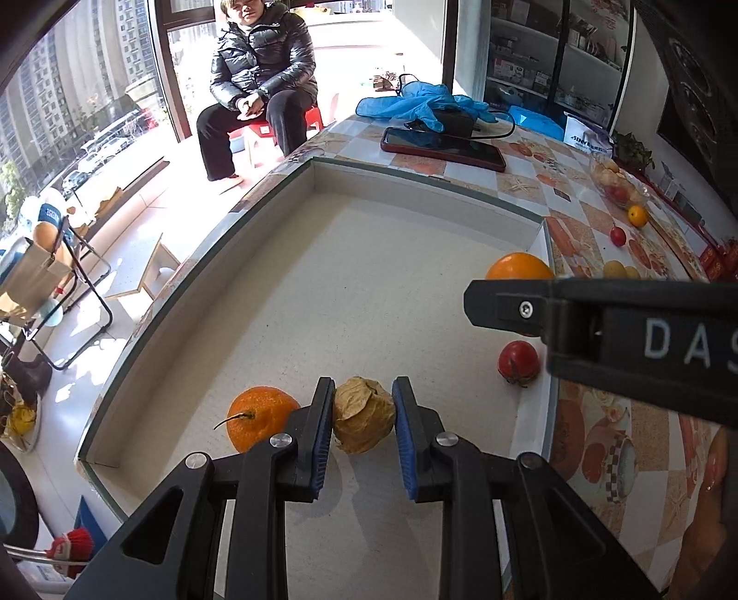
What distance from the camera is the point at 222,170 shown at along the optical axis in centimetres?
114.2

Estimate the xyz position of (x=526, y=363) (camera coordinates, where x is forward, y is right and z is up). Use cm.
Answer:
(13.0, 8.7, -2.5)

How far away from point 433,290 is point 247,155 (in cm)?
158.3

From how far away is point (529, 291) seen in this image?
7.6cm

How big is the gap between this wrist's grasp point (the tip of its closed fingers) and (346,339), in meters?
0.04

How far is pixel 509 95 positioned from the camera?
118.1 centimetres

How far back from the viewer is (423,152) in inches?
11.71

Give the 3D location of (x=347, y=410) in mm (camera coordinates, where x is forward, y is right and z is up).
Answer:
(100, -5, -35)

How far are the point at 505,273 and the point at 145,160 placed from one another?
83.14 inches

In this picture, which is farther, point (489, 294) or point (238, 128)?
point (238, 128)

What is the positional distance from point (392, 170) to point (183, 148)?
68.79 inches

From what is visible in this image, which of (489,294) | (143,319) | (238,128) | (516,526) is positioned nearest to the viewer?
(516,526)

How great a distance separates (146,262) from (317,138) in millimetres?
753

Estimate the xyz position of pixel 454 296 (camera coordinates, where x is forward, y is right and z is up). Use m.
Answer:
(0.179, 0.060, 0.012)

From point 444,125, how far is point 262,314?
0.36 meters

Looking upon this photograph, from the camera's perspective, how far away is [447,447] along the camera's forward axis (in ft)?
0.24

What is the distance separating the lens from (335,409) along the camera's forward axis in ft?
0.34

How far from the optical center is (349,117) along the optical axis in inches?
14.76

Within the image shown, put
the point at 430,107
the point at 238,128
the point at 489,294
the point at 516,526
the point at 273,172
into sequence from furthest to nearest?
the point at 238,128, the point at 430,107, the point at 273,172, the point at 489,294, the point at 516,526

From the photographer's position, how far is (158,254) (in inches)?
32.35

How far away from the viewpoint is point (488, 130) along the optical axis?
0.38 metres

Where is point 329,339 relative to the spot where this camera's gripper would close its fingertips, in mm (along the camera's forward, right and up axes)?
(30, -19, 21)

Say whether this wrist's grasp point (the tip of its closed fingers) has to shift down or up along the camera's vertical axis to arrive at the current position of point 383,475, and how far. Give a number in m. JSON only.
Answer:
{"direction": "down", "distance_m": 0.041}

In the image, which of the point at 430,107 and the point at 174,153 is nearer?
the point at 430,107

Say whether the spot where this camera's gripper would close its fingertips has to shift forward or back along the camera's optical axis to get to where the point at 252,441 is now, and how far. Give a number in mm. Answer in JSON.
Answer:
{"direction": "back", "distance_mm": 32}

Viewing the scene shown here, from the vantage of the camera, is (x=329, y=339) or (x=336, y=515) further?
(x=329, y=339)

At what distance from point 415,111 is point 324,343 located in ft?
1.21
